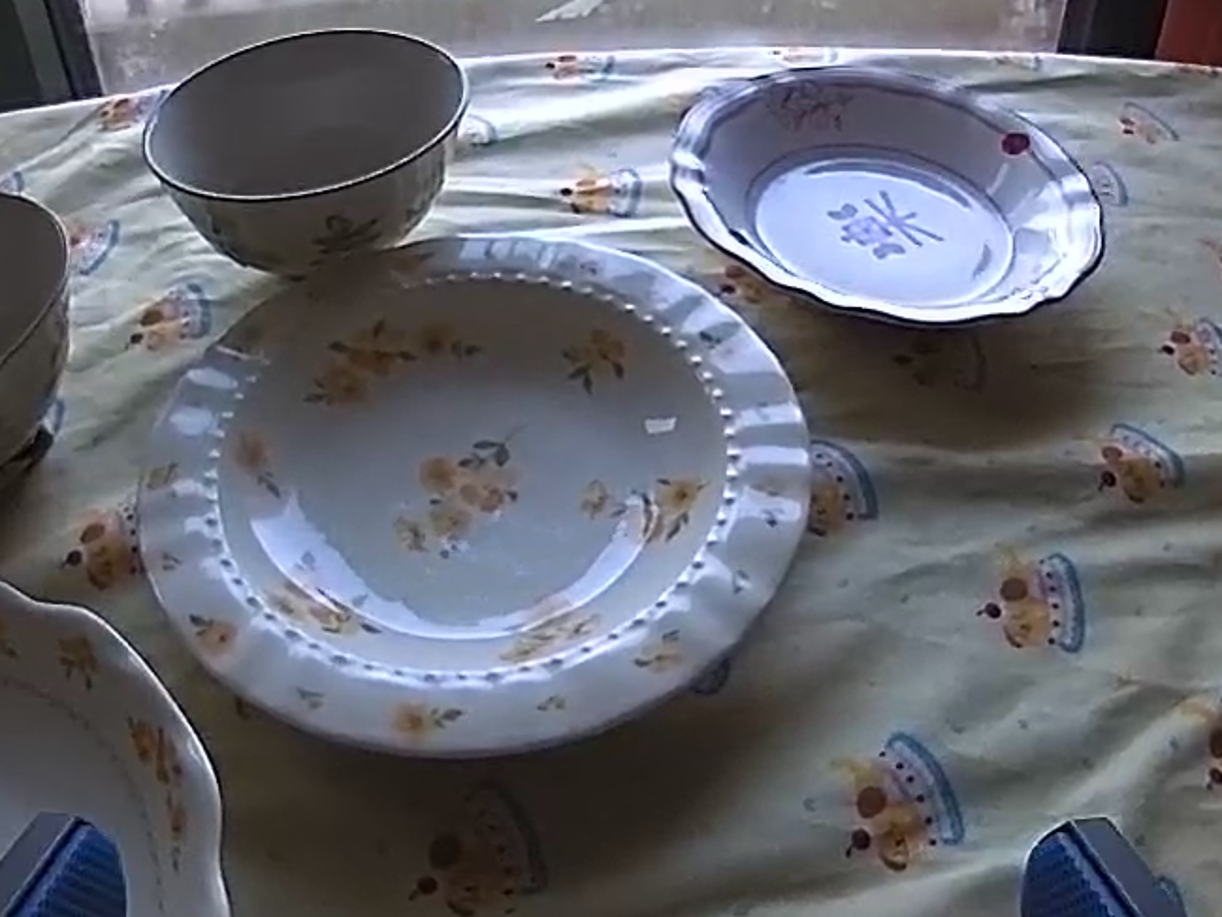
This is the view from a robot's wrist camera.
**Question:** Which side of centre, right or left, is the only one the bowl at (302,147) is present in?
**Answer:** left

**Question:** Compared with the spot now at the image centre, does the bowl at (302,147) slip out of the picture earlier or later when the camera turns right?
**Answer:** earlier

